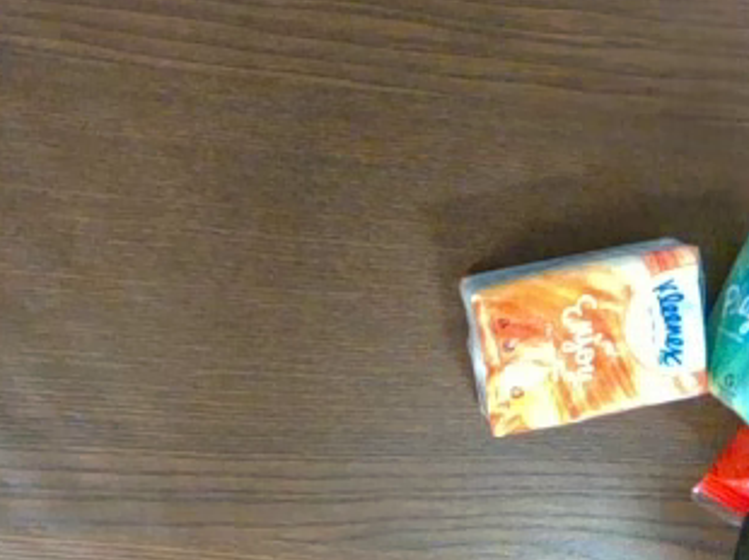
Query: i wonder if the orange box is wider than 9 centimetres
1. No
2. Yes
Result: 1.
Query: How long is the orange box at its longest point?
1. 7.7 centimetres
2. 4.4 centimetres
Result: 1.
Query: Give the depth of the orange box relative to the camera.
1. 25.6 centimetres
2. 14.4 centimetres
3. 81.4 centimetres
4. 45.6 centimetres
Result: 1.
